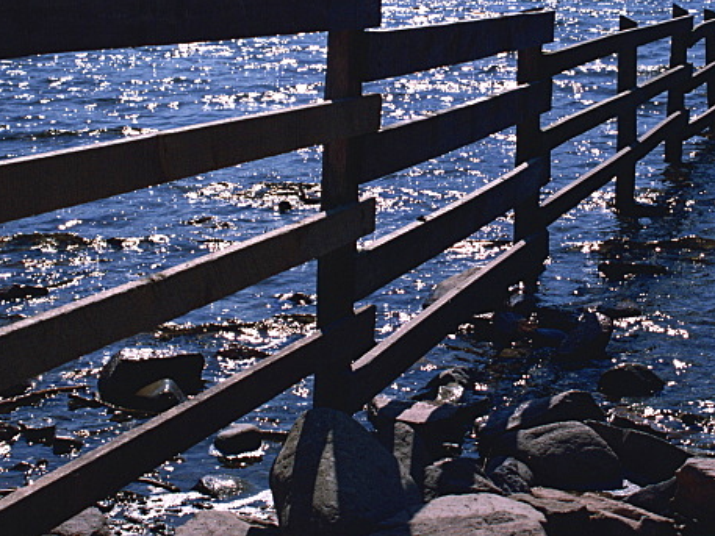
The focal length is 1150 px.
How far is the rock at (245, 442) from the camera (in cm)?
689.5
